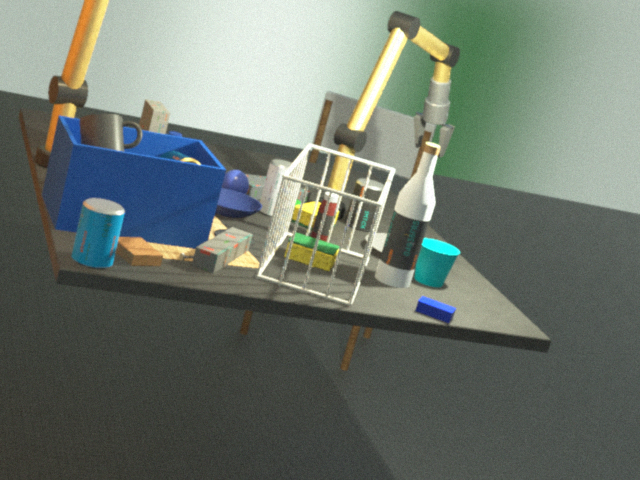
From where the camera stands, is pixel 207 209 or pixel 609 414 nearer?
pixel 207 209

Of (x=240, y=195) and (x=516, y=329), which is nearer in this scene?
(x=516, y=329)

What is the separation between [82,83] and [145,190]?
43.3cm

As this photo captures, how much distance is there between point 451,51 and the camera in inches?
120.45

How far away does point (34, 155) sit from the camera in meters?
2.711

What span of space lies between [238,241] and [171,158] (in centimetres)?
21.6

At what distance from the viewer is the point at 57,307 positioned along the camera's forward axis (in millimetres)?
4060

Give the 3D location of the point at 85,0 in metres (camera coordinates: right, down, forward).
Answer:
(-0.488, -0.498, 2.517)

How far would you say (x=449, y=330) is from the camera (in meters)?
2.369

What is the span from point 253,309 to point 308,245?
28.8cm

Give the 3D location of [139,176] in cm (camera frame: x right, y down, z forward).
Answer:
(-34.3, -12.1, 229.7)

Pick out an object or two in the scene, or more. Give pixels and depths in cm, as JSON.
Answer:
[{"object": "mug", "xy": [106, 131], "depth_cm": 229.8}, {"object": "ball", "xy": [236, 181], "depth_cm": 276.9}]

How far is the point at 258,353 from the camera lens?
4.146 m

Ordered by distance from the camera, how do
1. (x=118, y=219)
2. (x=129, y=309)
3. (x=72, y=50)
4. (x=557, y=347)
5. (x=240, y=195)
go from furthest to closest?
1. (x=557, y=347)
2. (x=129, y=309)
3. (x=240, y=195)
4. (x=72, y=50)
5. (x=118, y=219)

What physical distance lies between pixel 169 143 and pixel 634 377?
3.037 meters

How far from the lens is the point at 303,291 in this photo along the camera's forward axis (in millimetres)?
2313

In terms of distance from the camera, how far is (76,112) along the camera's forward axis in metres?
6.705

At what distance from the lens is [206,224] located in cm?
237.9
